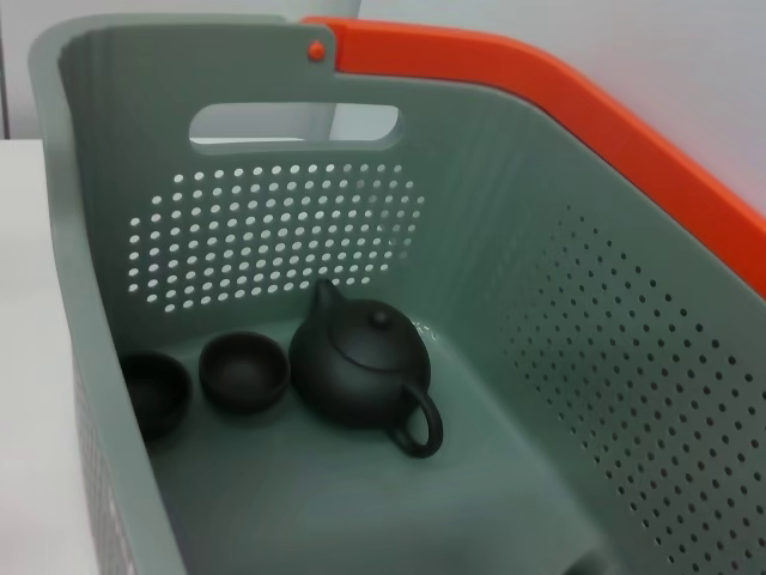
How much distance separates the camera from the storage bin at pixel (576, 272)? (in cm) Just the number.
38.7

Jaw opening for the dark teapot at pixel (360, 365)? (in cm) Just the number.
8.1

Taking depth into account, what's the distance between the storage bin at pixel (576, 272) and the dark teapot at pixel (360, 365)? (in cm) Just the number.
12.5

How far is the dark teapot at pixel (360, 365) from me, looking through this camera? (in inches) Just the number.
15.1

